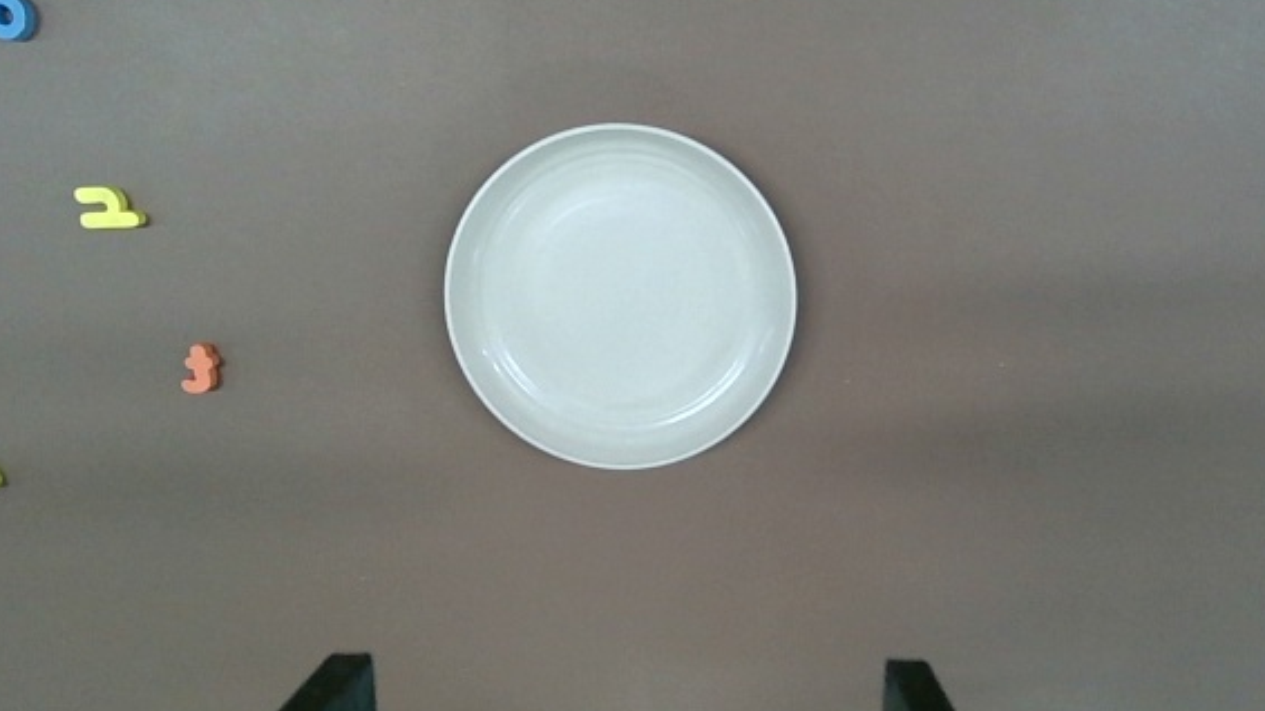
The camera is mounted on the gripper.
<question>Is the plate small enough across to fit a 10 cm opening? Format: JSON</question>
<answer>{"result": false}</answer>
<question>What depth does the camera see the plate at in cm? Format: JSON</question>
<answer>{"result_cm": 50.4}</answer>
